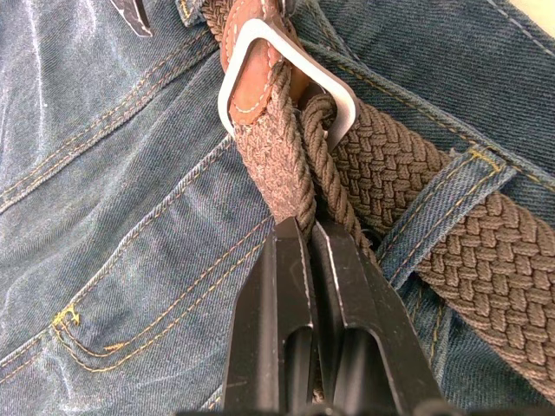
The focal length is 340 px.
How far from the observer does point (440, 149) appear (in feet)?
0.333

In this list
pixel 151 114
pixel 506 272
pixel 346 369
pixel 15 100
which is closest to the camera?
pixel 346 369

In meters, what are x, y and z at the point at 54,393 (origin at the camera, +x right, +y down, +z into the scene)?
(-0.103, 0.086, 0.156)

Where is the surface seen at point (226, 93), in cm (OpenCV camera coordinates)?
(-1.6, -3.5, 10.4)

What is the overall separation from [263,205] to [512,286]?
0.079 meters

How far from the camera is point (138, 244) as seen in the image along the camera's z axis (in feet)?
0.482

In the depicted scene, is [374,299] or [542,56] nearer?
[374,299]

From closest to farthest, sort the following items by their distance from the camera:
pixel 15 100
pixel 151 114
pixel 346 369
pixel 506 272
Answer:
pixel 346 369 < pixel 506 272 < pixel 151 114 < pixel 15 100

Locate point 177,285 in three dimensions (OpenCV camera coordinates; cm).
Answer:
(-4.1, 3.1, 13.7)

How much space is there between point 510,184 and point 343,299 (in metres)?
0.064

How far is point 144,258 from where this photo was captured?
0.475 ft

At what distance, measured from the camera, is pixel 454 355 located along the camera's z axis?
0.098 meters

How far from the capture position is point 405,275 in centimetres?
9.0

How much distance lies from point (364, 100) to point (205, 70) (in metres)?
0.070

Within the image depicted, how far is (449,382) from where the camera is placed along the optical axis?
99 mm

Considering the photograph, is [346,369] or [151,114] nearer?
[346,369]

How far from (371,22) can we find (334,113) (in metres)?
0.048

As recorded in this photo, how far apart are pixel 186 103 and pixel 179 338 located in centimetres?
9.6

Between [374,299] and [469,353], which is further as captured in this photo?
[469,353]

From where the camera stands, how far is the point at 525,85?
3.86 inches

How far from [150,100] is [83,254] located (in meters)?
0.078

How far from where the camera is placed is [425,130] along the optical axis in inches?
4.09

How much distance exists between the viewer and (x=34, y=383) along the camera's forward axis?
0.161 metres
